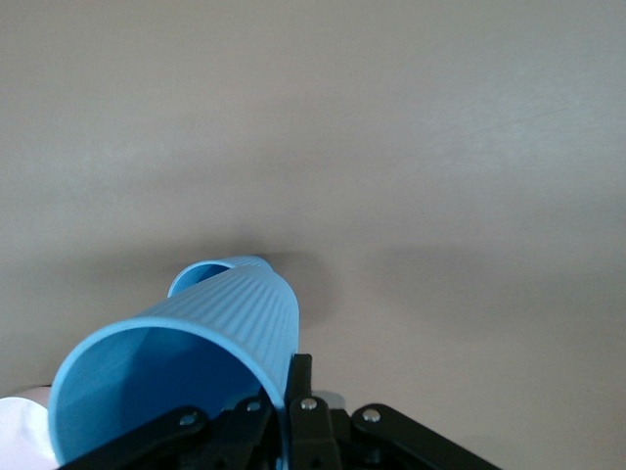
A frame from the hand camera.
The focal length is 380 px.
Question: Compare the depth of point (459, 44) and point (19, 258). Which is farther?
Answer: point (19, 258)

Question: At what distance from the camera does the ribbed held blue cup at (186, 357) appear?
Answer: 7.7 inches

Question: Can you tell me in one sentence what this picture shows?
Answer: A black gripper holds a ribbed blue cup, with another blue item behind it and something whitish at the left edge, against a plain greyish surface.

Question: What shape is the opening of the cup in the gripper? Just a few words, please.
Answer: Round, like a circle

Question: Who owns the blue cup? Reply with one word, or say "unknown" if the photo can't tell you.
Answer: Unknown

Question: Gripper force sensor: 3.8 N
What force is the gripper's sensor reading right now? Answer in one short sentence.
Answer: The gripper force sensor reads 3.8 N.

Question: How far does the camera sit from point (103, 187)?
Answer: 16.7 inches

Question: Along the viewing direction, how far away is point (54, 89)?
Answer: 16.3 inches

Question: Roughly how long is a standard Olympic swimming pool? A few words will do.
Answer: 50 metres long

